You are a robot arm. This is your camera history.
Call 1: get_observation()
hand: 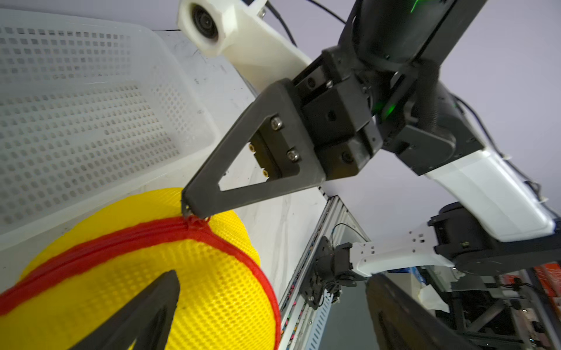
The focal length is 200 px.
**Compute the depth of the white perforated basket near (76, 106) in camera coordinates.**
Approximately 14 inches.

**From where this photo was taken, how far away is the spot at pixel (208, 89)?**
Approximately 23 inches.

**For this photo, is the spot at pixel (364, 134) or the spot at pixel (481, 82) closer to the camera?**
The spot at pixel (364, 134).

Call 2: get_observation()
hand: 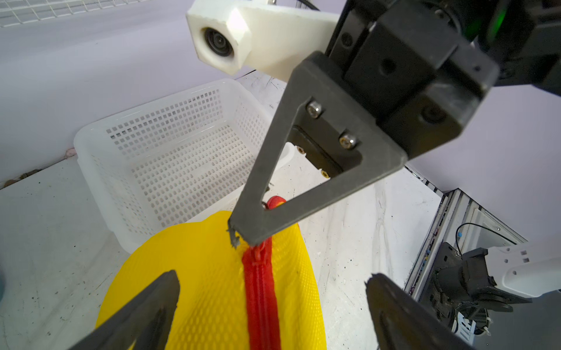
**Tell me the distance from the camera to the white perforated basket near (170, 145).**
Approximately 19 inches.

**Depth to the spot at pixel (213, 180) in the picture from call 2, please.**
Approximately 19 inches.

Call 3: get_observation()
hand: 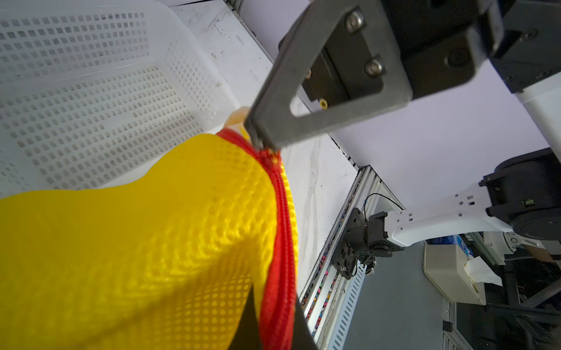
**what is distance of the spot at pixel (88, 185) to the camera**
Approximately 13 inches.

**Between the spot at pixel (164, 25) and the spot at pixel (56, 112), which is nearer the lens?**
The spot at pixel (56, 112).

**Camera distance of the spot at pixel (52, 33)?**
Approximately 12 inches.

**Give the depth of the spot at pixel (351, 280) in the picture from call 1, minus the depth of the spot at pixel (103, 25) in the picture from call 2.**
6 inches.

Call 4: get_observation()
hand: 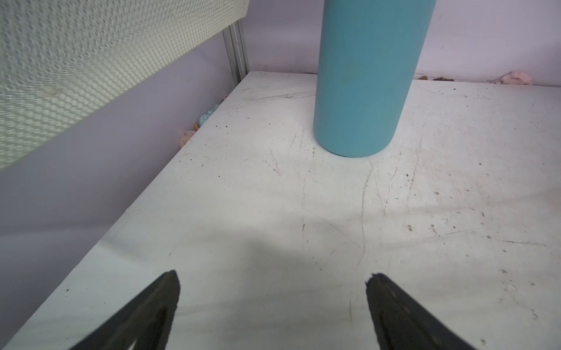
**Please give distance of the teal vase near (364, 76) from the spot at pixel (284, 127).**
Approximately 6 inches.

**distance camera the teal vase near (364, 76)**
Approximately 7 inches.

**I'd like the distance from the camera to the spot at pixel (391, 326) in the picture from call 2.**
Approximately 3 inches.

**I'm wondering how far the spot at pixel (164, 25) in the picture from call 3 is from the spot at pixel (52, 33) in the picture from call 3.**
Approximately 7 inches.

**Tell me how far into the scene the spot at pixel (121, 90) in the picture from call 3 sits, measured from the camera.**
Approximately 15 inches.

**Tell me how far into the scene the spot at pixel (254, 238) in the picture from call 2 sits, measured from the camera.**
Approximately 3 inches.

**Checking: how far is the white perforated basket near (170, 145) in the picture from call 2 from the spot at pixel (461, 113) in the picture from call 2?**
Approximately 21 inches.

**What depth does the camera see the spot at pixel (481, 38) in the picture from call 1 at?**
Approximately 17 inches.

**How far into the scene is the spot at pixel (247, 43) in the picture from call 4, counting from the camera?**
Approximately 16 inches.

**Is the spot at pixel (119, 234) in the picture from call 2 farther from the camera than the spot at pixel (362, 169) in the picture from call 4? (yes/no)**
Yes.

